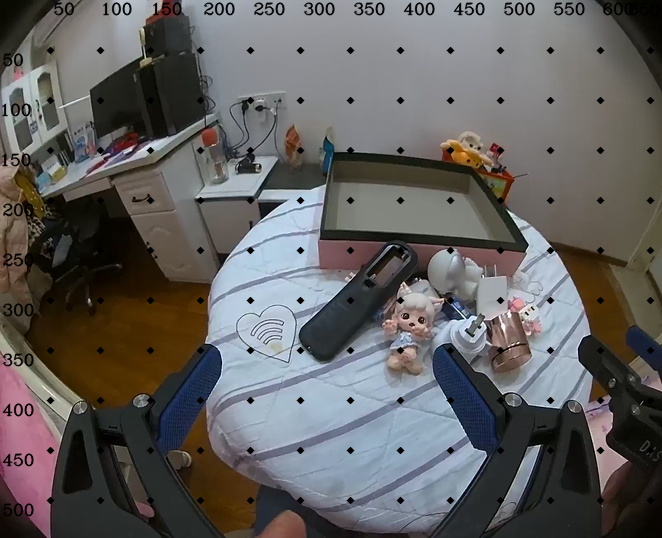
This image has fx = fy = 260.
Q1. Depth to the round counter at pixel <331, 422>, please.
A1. About 19.3 cm

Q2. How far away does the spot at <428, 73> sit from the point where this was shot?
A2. About 82.0 cm

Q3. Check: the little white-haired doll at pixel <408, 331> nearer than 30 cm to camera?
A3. Yes

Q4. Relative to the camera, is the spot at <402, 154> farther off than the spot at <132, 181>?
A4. Yes

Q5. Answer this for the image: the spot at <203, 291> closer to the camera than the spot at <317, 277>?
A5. No

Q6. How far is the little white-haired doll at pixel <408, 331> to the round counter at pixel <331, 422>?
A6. About 10.8 cm

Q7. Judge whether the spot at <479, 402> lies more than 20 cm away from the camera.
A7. No

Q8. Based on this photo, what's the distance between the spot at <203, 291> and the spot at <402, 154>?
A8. About 123.4 cm

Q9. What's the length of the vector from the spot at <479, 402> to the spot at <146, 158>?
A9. About 104.4 cm

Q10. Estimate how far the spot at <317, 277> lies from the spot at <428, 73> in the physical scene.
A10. About 114.0 cm

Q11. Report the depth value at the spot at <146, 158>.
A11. About 69.0 cm

